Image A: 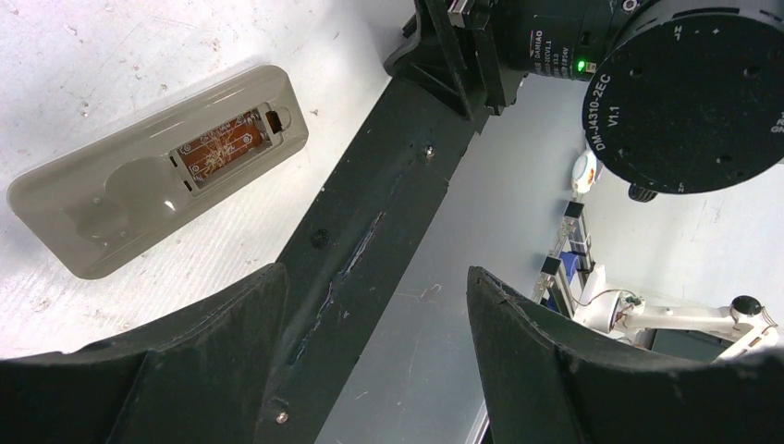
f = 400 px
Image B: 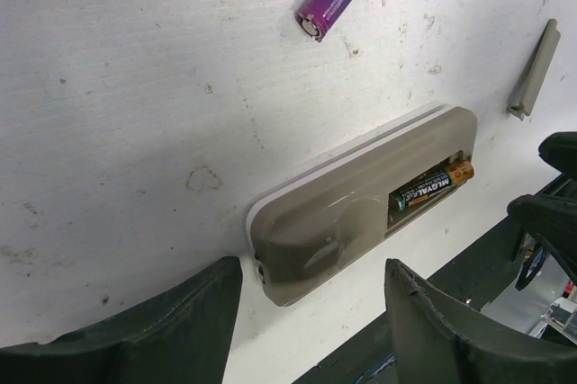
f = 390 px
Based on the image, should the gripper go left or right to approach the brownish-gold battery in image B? right
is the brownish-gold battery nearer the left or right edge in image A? left
